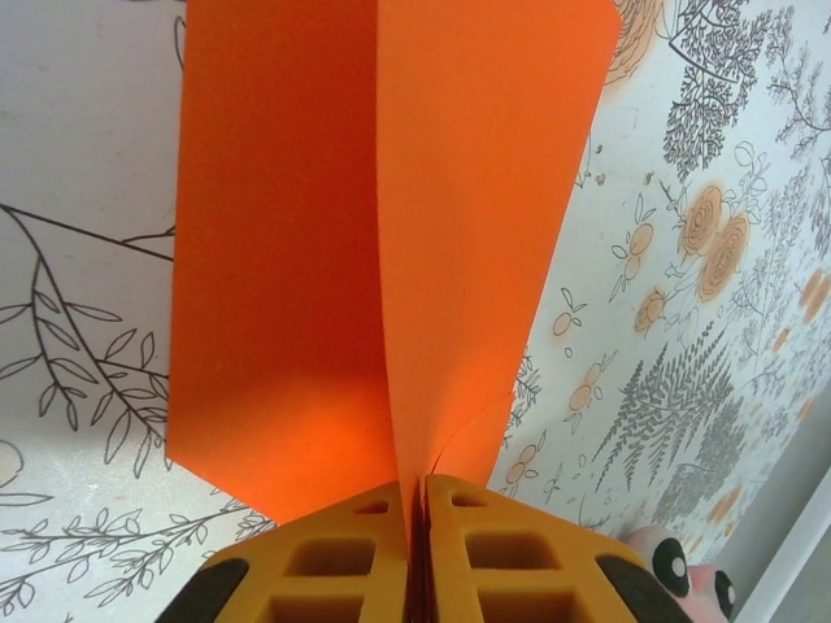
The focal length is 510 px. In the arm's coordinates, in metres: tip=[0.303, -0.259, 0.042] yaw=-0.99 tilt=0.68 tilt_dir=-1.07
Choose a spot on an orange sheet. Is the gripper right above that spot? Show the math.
Orange sheet: pixel (382, 149)
Spot straight below the gripper: (371, 454)
Gap right in the image ≈ 0.008 m
Gap up in the image ≈ 0.059 m
Image right, in the arm's axes = (cos(yaw), sin(yaw)) = (cos(-0.99), sin(-0.99)) = (0.549, -0.836)
Image up, in the arm's axes = (-sin(yaw), cos(yaw)) = (0.836, 0.549)
Move = gap right · image right + gap up · image up = 0.008 · (0.549, -0.836) + 0.059 · (0.836, 0.549) = (0.054, 0.026) m
Goal = tip + move = (0.303, -0.259) + (0.054, 0.026) = (0.357, -0.233) m
Length of the move = √(0.054² + 0.026²) = 0.060 m
Lined up (within 0.02 m)? 0.060 ≥ 0.02, so no
